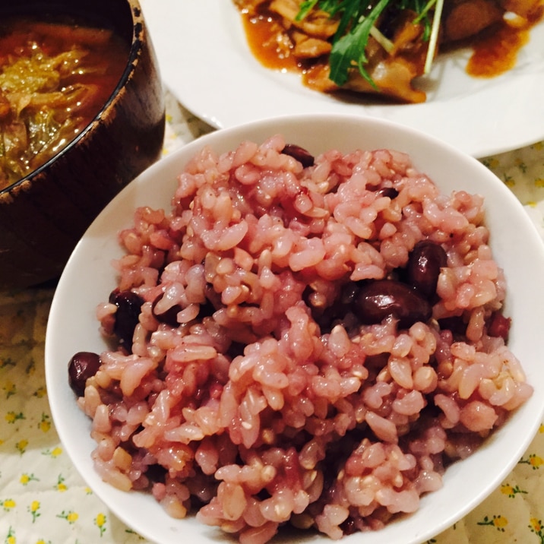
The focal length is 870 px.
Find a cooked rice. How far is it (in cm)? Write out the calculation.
Position in the image: (286, 345)
Endpoints: (94, 451), (489, 251)
Size in pixels = √((489 − 94)² + (451 − 251)²) = 443 px
Real size ≈ 9.7 cm
Distance = focal length × real size ÷ size in pixels = 870 × 9.7 ÷ 443 = 19.0 cm
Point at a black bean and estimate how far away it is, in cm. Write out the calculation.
Position in the image: (390, 303)
Endpoints: (355, 299), (431, 308)
Size in pixels = √((431 − 355)² + (308 − 299)²) = 77 px
Real size ≈ 1.7 cm
Distance = focal length × real size ÷ size in pixels = 870 × 1.7 ÷ 77 = 19.2 cm
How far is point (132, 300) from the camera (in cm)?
20.3
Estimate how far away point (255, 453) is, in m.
0.181
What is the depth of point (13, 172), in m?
0.231
